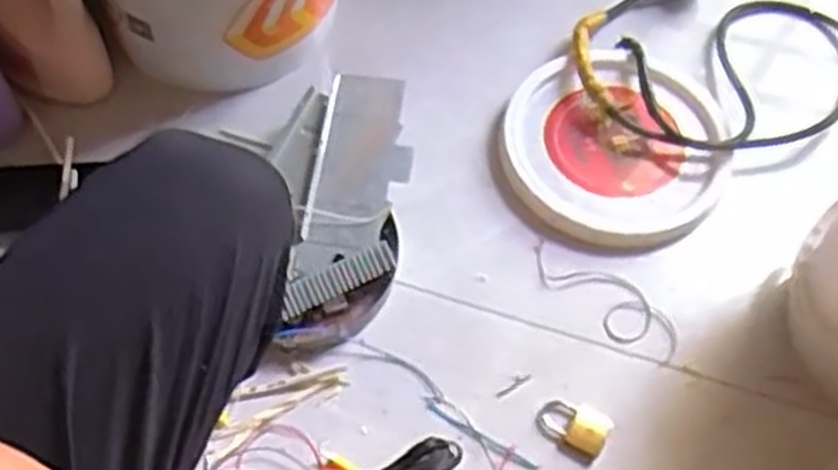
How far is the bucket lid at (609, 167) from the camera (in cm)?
97.8
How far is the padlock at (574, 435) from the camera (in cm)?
83.8
